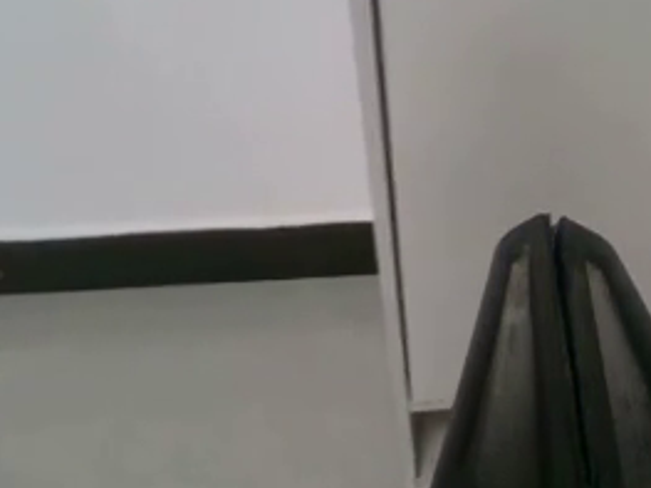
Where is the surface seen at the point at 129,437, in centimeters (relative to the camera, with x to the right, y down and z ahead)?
(-17.9, 18.2, 79.4)

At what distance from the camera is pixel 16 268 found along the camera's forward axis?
2.940 ft

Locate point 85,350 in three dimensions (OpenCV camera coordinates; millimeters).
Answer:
(-236, 108, 864)

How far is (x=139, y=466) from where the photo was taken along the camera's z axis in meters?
0.772

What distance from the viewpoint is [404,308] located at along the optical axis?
0.522 metres

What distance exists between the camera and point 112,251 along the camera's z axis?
2.873 feet

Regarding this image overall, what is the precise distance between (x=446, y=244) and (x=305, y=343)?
0.382 meters

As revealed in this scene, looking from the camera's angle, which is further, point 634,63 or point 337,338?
point 337,338

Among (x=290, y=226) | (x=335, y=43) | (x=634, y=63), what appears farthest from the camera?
(x=290, y=226)

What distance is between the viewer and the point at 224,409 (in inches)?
31.43

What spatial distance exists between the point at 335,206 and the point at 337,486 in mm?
277

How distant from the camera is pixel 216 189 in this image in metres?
0.829

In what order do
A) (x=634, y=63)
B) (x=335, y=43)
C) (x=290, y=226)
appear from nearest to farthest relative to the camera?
(x=634, y=63), (x=335, y=43), (x=290, y=226)

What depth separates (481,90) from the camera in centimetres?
40.4

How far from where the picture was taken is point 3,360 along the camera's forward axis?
0.870 meters

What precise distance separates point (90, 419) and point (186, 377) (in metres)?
0.094

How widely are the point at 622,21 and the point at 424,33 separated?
96mm

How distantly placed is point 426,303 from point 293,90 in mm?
305

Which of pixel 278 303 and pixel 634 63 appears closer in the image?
pixel 634 63

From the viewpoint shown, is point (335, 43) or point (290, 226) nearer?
point (335, 43)

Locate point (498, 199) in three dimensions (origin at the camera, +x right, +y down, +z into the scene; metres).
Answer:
(0.099, -0.026, 0.454)

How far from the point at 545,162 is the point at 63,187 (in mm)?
545

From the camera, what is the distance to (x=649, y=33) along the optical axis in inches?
14.88
